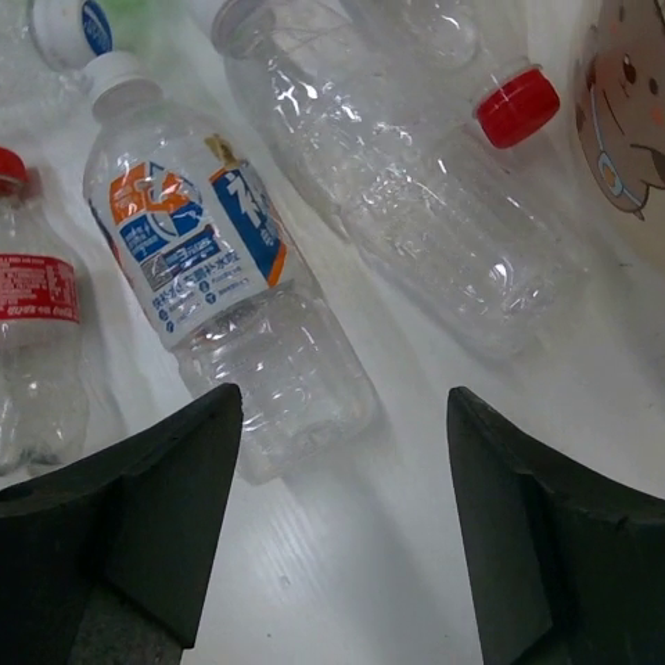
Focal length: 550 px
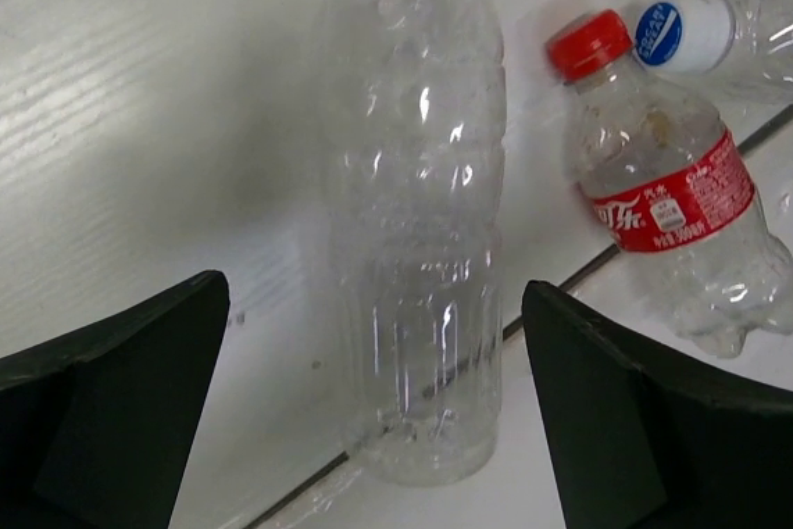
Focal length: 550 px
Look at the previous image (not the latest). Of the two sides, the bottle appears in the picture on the left.
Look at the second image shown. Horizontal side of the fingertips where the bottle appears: right
